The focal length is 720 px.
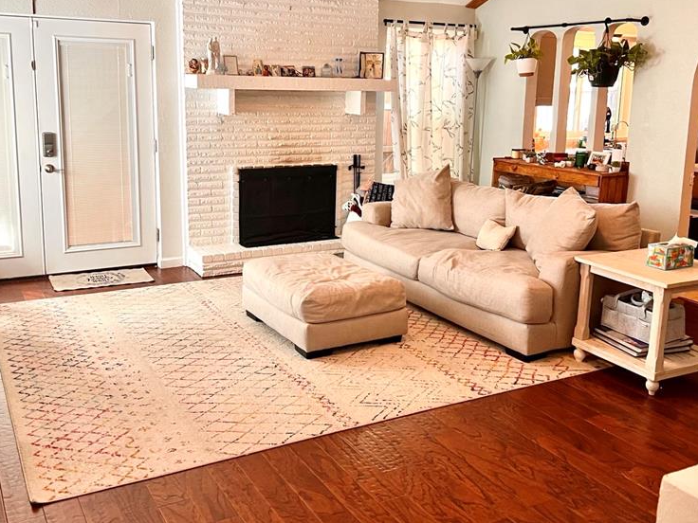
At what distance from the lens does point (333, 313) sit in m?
4.10

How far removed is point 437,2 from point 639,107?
2.37m

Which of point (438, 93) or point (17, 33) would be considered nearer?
point (17, 33)

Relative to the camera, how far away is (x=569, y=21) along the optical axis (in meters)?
6.40

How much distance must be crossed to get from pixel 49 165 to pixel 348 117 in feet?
8.92

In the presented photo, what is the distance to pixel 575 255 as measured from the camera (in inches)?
164

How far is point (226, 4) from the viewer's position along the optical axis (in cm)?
594

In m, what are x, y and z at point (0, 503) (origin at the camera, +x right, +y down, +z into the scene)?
(-1.31, 0.91, 2.75)

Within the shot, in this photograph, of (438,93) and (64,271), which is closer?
(64,271)

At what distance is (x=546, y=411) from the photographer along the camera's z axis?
360 cm

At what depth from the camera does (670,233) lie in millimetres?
5753

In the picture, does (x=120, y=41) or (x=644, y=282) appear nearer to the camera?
(x=644, y=282)

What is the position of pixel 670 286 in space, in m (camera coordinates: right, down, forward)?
(1.58, 0.12, 3.63)

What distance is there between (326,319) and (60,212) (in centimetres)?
285

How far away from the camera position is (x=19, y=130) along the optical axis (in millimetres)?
5488

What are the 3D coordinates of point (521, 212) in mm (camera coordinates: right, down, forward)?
(1169, -335, 4951)

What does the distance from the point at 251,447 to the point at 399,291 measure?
1.50m

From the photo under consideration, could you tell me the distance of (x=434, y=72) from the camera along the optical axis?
23.9 ft

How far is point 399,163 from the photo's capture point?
7.14 m

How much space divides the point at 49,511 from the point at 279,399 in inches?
48.7

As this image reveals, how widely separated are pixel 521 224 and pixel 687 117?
1721 millimetres

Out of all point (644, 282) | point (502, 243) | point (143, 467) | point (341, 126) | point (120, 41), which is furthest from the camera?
point (341, 126)

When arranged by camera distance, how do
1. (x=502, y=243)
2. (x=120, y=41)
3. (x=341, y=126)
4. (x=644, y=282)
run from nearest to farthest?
(x=644, y=282), (x=502, y=243), (x=120, y=41), (x=341, y=126)
